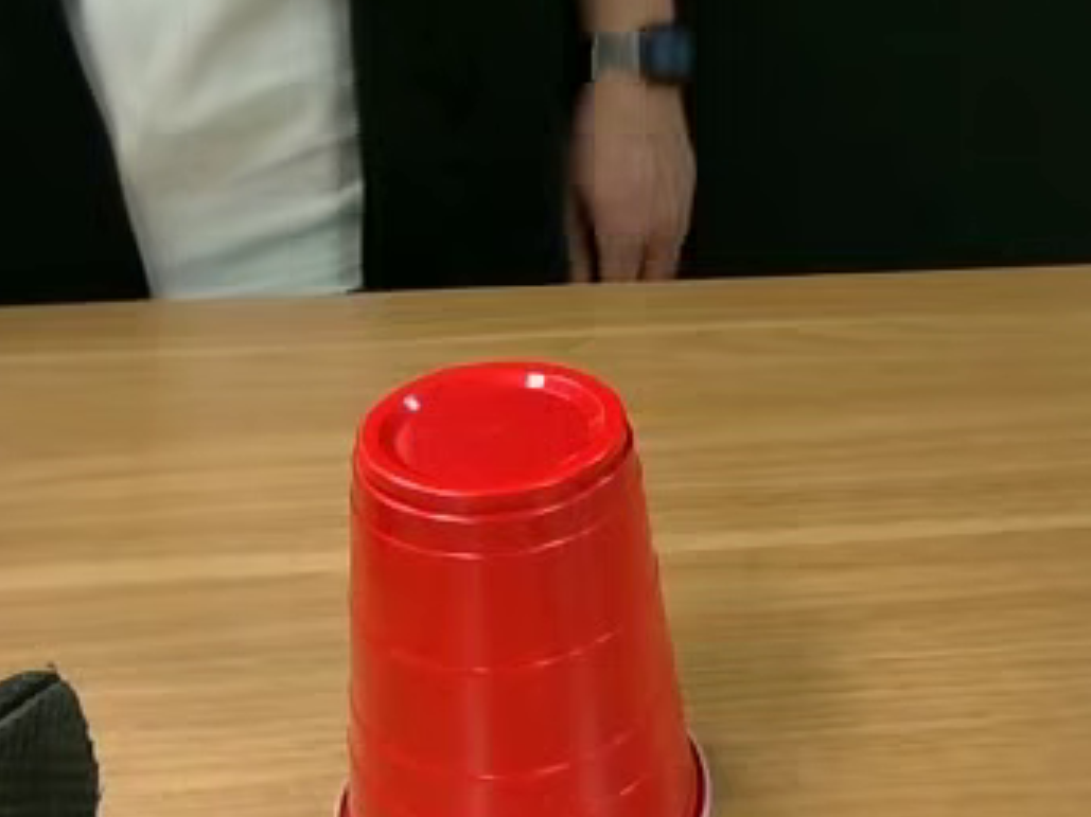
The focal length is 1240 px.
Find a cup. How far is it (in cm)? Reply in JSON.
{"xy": [523, 809], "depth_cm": 26.7}
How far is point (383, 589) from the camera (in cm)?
26.4
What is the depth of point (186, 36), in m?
0.619
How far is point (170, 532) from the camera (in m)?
0.440
